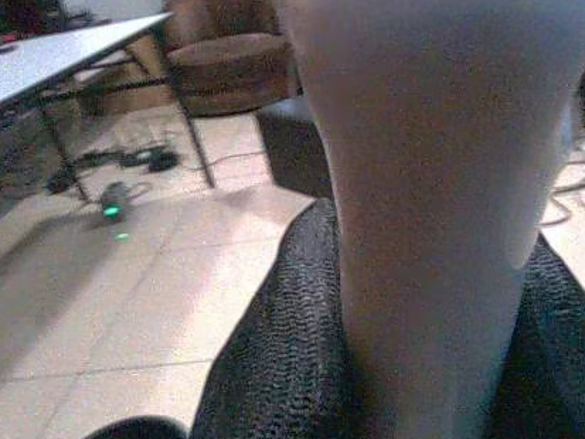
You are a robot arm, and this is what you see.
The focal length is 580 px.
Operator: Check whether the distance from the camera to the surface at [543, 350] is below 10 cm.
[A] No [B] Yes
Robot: B
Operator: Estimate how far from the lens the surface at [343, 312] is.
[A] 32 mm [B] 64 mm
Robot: B
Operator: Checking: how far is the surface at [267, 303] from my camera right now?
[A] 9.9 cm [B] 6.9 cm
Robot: B
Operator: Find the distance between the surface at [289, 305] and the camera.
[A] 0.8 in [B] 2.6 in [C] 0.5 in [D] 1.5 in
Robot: B
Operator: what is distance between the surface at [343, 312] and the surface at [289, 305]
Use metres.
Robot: 0.006 m
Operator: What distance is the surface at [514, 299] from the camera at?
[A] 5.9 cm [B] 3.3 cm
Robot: A
